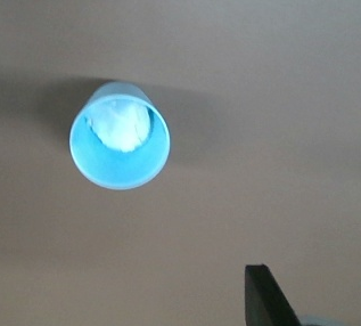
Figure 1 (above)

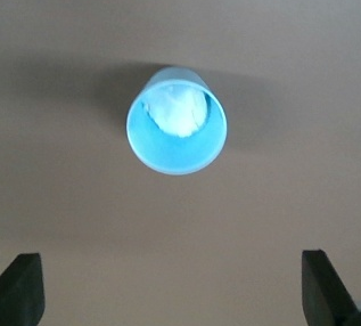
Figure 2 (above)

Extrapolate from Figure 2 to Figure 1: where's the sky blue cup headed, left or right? left
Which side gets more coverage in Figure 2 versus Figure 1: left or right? left
